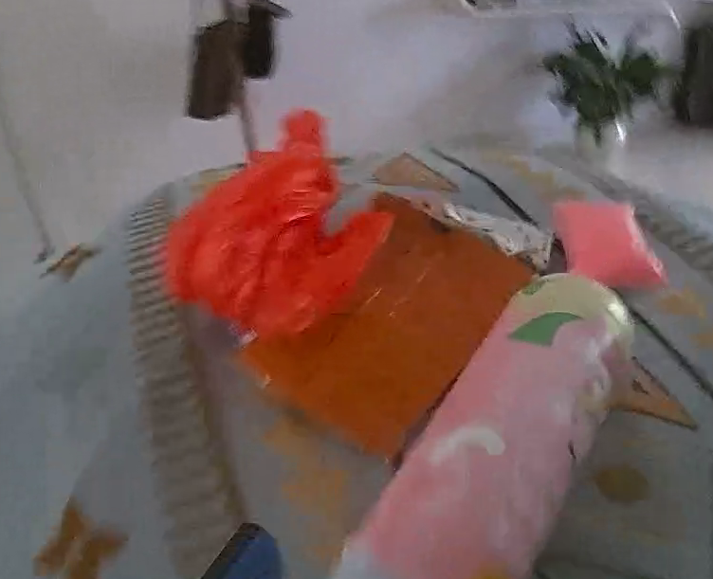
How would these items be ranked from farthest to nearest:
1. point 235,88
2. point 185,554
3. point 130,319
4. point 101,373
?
point 235,88, point 130,319, point 101,373, point 185,554

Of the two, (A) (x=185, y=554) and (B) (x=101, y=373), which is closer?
(A) (x=185, y=554)

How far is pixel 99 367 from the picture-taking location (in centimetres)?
24.9

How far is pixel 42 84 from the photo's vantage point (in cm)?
144.4

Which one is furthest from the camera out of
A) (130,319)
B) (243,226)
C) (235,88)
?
(235,88)

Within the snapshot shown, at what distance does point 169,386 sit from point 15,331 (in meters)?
0.122

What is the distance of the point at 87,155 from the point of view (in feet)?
5.281

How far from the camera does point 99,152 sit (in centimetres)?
161.5

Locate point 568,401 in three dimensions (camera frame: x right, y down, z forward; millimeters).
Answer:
(57, 30, 149)

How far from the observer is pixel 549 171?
34.1cm

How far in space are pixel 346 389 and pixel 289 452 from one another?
0.030 m

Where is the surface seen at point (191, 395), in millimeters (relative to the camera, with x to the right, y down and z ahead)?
(-68, 40, 228)

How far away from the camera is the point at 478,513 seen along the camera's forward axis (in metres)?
0.125

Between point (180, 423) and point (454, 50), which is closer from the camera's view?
point (180, 423)

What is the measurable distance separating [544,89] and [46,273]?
6.606ft

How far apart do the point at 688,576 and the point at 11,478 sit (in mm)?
255

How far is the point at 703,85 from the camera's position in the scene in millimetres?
2079

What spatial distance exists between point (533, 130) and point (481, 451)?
2.133 metres

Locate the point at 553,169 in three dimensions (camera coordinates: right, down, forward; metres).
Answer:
(0.118, -0.077, 0.344)

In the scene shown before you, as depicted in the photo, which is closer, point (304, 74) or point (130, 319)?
point (130, 319)

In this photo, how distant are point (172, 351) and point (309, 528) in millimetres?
112

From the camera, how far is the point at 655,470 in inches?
6.77

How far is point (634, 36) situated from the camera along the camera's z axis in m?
1.934
